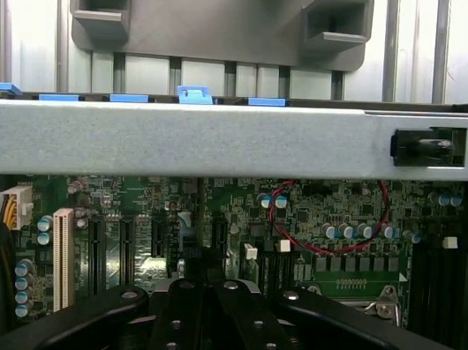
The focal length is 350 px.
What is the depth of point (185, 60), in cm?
24.9
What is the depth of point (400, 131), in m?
0.084
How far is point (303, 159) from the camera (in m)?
0.082
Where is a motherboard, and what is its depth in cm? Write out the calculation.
Pixel: (132, 227)
Endpoints: (15, 248), (412, 253)
Span in pixels = sqrt((412 - 15)^2 + (253 - 248)^2) = 397 px
Real span ≈ 27.4 cm
Distance = focal length * real span / span in pixels = 350 * 27.4 / 397 = 24.2 cm
